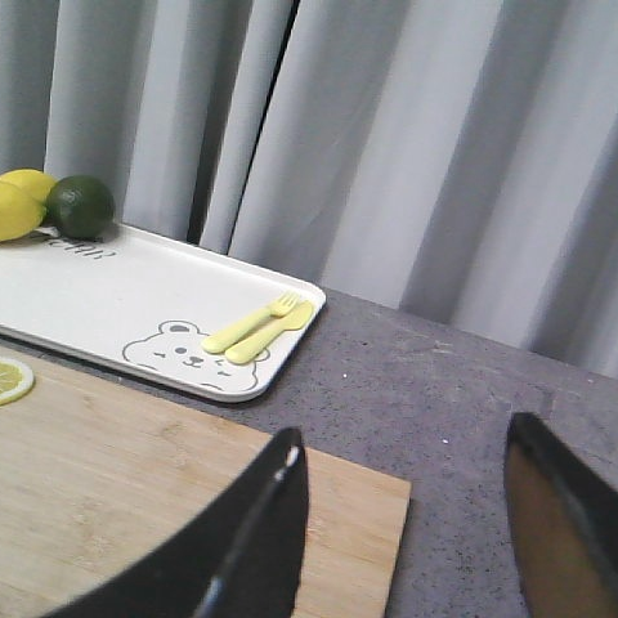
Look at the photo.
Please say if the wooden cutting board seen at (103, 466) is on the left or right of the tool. left
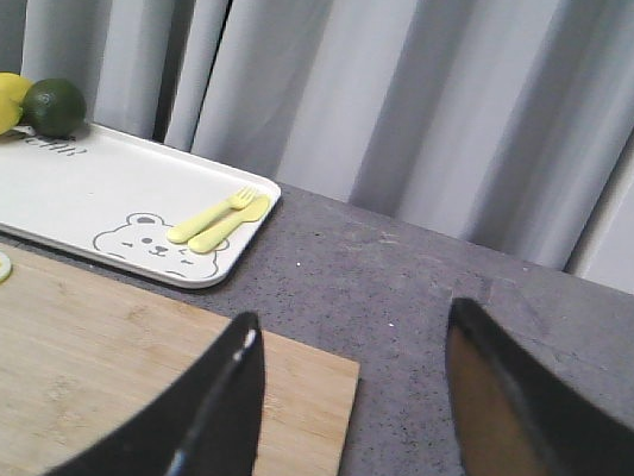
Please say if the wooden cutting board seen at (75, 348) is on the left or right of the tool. left
